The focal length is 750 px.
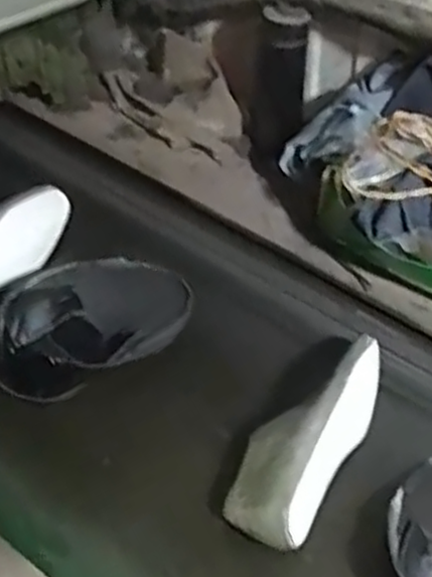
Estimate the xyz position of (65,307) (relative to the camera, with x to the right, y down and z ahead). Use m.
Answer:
(-0.175, 0.022, 0.918)

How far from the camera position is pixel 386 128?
0.91 meters

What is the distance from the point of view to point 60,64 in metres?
1.35

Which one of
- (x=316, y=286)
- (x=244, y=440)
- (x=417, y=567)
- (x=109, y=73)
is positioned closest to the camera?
(x=417, y=567)

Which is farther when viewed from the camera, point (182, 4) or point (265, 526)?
point (182, 4)

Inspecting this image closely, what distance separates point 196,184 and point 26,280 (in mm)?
369

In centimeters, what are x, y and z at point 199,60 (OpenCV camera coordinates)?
(-2.6, -39.7, 131.6)

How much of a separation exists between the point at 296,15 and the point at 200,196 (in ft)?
1.10

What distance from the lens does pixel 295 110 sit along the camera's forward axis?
1094mm

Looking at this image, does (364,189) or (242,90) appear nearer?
(364,189)

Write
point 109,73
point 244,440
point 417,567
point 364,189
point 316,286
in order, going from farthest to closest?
point 109,73, point 316,286, point 364,189, point 244,440, point 417,567

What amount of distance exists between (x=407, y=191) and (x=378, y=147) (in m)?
0.07

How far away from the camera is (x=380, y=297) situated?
923mm

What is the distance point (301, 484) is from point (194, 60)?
2.868ft

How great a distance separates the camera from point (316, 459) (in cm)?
70.0

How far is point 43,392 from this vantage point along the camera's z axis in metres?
0.84

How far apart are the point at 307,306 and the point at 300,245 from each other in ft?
0.32

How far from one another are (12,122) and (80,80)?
0.719 ft

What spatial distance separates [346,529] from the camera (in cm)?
70.4

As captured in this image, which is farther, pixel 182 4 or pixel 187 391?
pixel 182 4

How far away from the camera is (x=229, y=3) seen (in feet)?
3.71

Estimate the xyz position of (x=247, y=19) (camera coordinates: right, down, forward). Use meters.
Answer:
(0.048, -0.405, 1.127)

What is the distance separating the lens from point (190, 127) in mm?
1202
